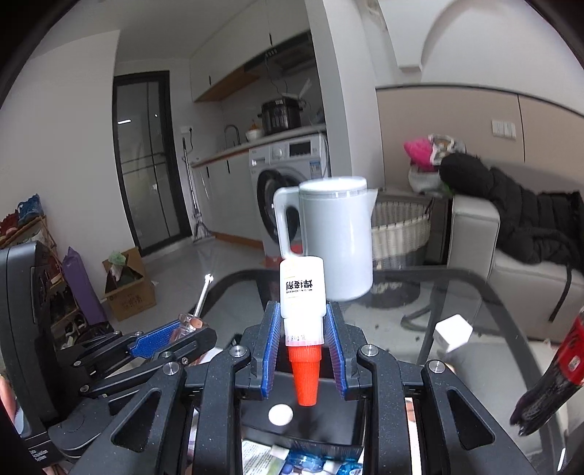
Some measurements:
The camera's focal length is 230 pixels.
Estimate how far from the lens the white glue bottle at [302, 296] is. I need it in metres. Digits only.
0.121

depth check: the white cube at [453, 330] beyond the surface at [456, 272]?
no

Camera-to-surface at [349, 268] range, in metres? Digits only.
0.417

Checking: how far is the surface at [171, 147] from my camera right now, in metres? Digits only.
1.935

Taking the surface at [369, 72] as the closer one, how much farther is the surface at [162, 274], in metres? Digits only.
0.584

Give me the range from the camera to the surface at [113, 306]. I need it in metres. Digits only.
1.014

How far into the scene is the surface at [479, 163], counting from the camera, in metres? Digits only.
0.717

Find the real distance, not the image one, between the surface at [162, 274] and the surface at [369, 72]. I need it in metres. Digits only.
2.291

